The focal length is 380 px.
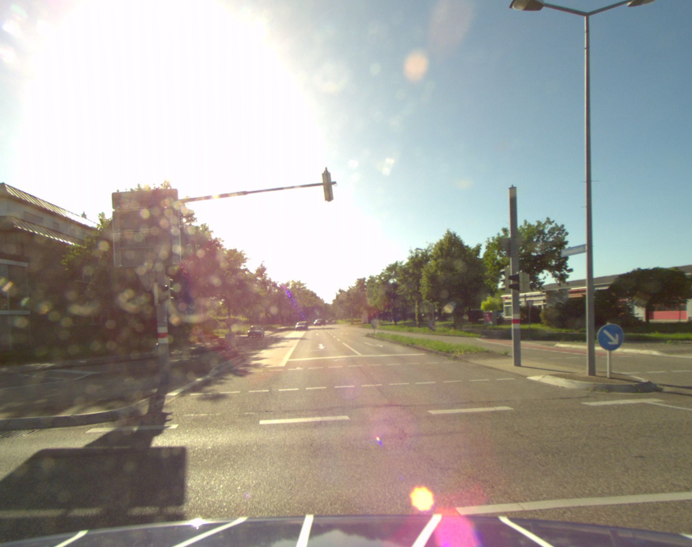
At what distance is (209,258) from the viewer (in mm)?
27486

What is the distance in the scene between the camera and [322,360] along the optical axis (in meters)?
15.9

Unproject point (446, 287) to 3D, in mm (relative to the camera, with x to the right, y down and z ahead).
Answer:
(8969, 1457, 35846)

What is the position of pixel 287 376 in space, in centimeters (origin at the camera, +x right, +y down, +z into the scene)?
(-192, 332, 1168)

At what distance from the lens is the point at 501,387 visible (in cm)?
946

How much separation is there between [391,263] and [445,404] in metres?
51.3

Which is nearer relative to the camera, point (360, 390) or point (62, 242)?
point (360, 390)

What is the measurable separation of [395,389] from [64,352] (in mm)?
19489

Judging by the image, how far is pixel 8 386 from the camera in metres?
11.3

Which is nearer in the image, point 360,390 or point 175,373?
point 360,390

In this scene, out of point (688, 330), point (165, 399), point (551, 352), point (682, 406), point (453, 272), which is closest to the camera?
point (682, 406)

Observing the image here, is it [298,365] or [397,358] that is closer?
[298,365]

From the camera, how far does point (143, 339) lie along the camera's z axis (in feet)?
90.7

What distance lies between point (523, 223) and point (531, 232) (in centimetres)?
318

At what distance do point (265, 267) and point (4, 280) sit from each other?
106 ft

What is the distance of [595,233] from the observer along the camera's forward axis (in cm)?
937

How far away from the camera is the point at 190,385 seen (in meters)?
10.3

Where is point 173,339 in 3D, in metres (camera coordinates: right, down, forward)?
(-13.68, 5.16, 28.14)

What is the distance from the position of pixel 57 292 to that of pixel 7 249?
4758 mm

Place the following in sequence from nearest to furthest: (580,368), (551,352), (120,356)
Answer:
(580,368) → (551,352) → (120,356)

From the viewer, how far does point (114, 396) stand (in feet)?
29.4

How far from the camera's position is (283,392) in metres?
9.04

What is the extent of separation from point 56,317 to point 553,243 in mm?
42447
